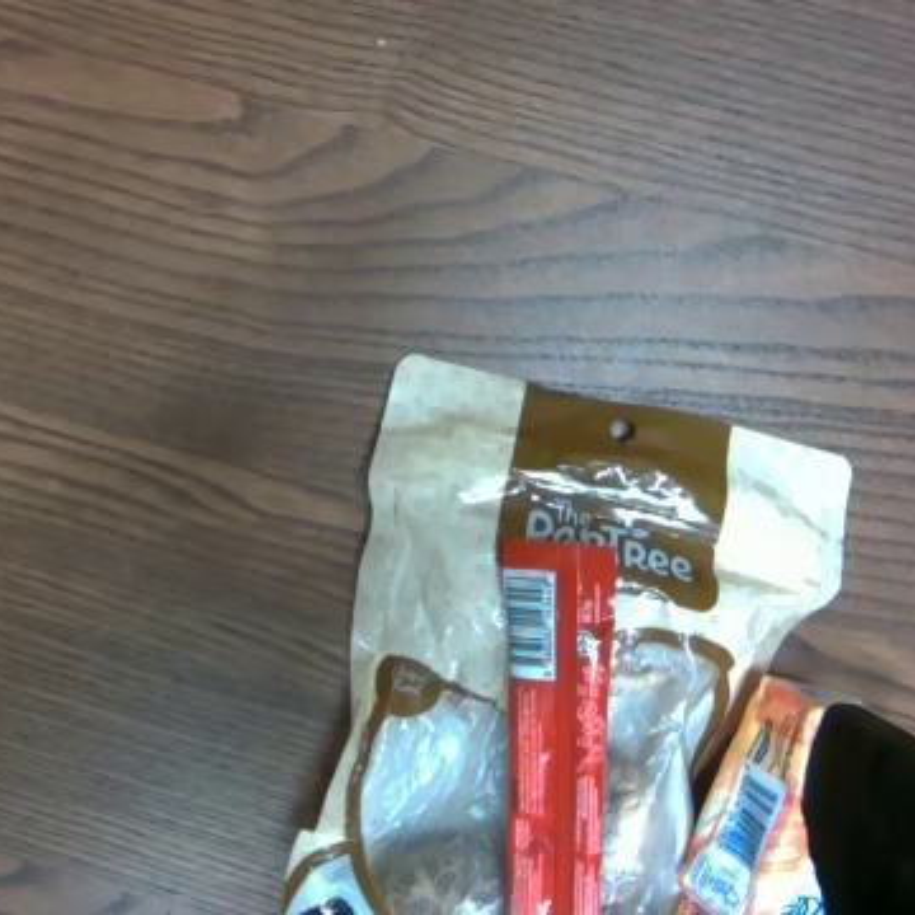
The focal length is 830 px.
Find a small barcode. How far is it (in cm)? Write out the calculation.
Pixel: (524, 583)
Endpoints: (529, 570), (529, 677)
Apparent size = 677 - 570 = 107 px
Real size ≈ 3.2 cm
Distance from the camera = focal length × real size / apparent size = 830 × 3.2 / 107 = 24.8 cm
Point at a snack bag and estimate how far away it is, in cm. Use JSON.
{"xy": [509, 458], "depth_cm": 26.5}
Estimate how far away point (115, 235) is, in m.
0.284
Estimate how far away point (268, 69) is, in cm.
27.7
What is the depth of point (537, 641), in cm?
24.7
